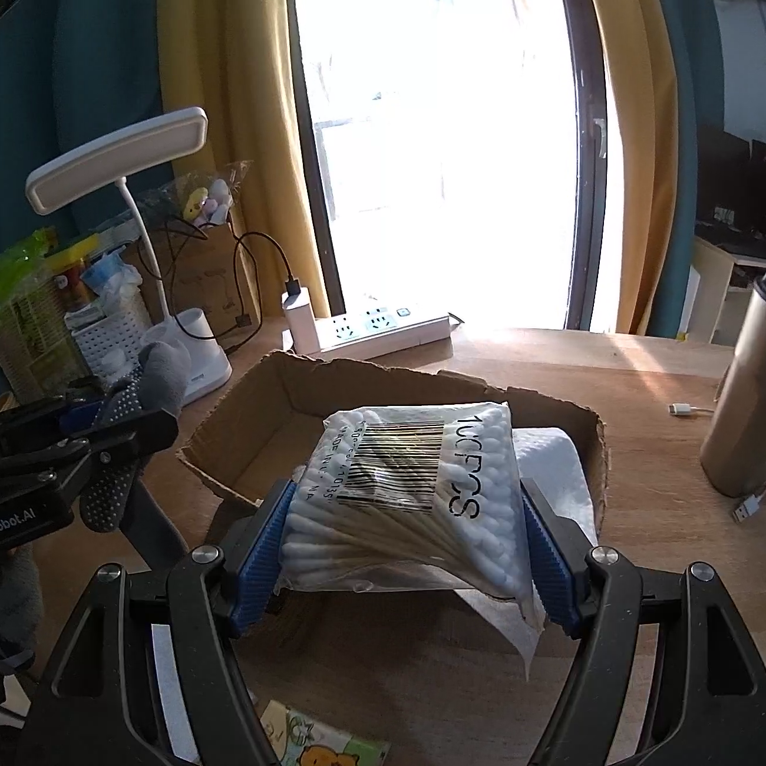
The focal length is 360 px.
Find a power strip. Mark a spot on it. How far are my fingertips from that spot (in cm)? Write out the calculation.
Where the fingertips would meet: pixel (407, 485), depth ≈ 12.9 cm
Power strip: pixel (377, 330), depth ≈ 38.5 cm
Ahead = object depth − fingertip depth = 38.5 − 12.9 = 25.6 cm
Right of the fingertips ≈ -2.9 cm
Down from the fingertips ≈ -9.5 cm
Total distance = √(ahead² + right² + down²) = √(25.6² + (-2.9)² + (-9.5)²) = 27.5 cm
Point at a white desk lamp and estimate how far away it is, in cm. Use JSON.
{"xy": [161, 136], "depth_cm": 17.6}
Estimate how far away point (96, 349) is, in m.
0.332
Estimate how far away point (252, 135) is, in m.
0.402
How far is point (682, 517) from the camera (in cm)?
19.1
